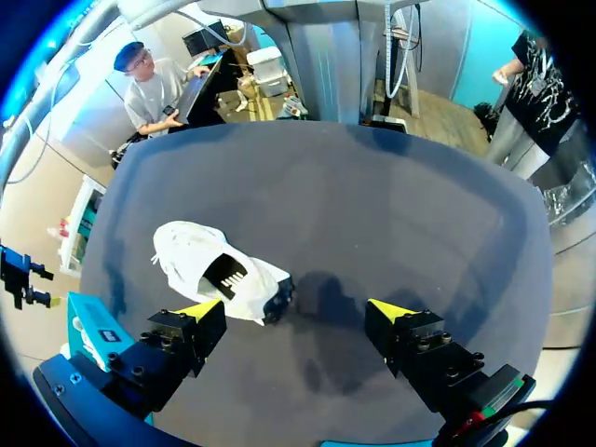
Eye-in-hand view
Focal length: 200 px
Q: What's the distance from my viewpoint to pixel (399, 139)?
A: Approx. 35.6 centimeters
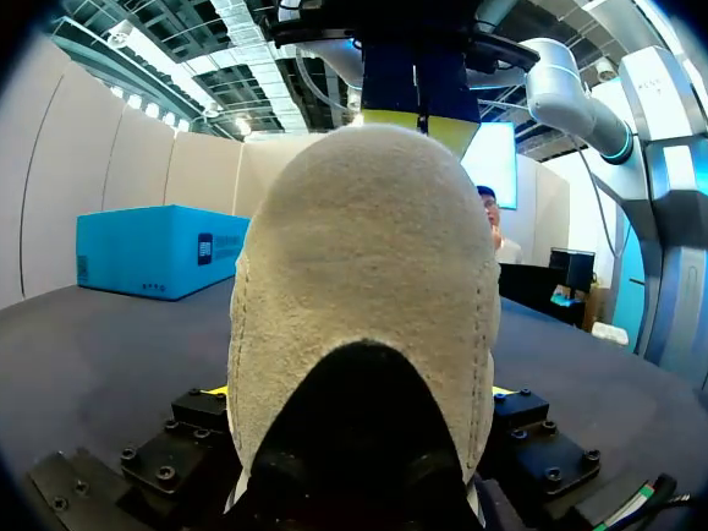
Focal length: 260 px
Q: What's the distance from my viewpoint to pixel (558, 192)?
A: Approx. 208.8 centimeters
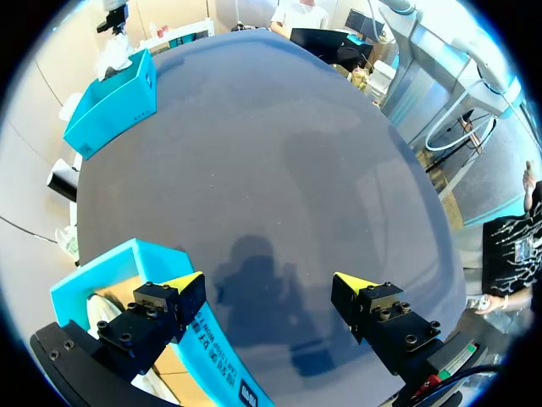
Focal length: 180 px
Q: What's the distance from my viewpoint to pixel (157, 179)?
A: Approx. 32.2 centimeters
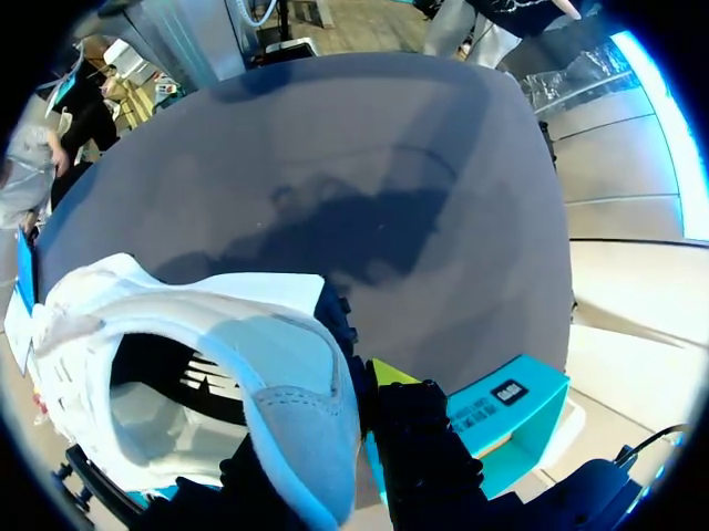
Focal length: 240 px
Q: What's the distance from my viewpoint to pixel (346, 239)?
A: Approx. 30.6 centimeters
